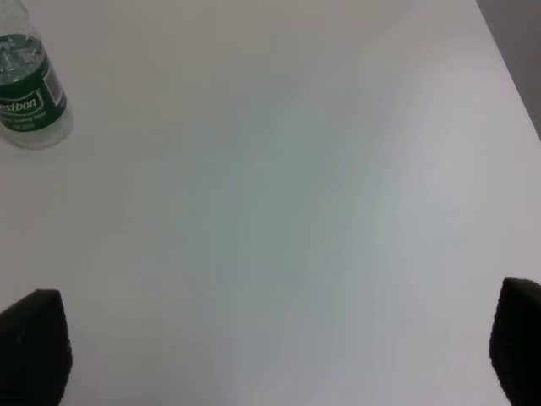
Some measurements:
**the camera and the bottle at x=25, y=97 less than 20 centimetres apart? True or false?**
false

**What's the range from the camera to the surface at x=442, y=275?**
37 centimetres

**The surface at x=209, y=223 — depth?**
38 centimetres

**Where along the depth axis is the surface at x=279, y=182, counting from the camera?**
41 centimetres

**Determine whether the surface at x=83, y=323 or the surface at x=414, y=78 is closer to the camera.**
the surface at x=83, y=323

